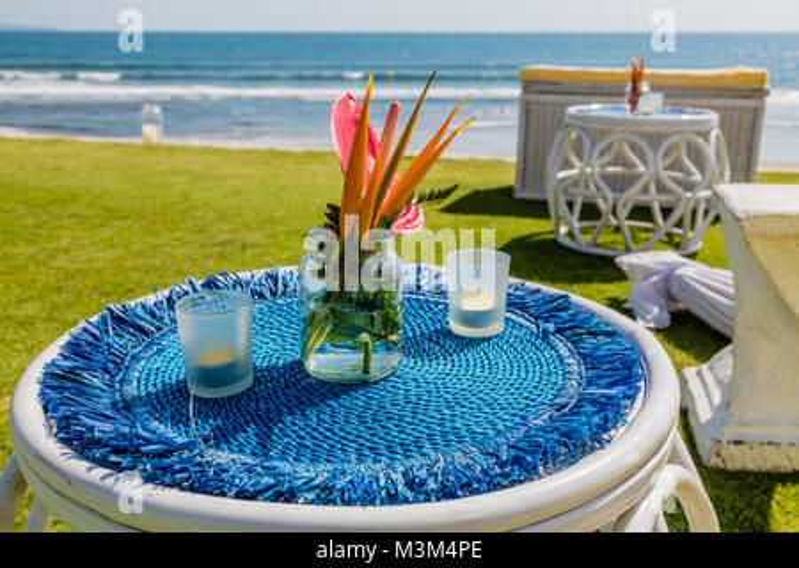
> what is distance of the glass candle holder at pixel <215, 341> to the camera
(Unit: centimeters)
81 cm
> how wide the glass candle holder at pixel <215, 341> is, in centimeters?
6 cm
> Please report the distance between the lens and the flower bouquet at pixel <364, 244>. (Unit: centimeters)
80 cm
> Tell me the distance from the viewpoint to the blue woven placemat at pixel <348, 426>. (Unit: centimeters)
79 cm
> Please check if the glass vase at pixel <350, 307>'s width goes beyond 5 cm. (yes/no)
yes
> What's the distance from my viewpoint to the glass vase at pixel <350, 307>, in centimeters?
82 cm
